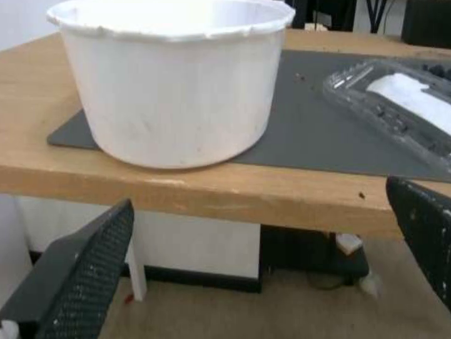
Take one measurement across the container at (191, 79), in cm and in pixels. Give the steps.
Physical size ≈ 16.7 cm
Edges: (76, 82), (275, 78)
Size in pixels = √((275 − 76)² + (82 − 78)²) = 199 px
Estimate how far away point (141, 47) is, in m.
0.199
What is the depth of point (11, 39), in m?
0.911
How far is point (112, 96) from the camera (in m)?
0.227
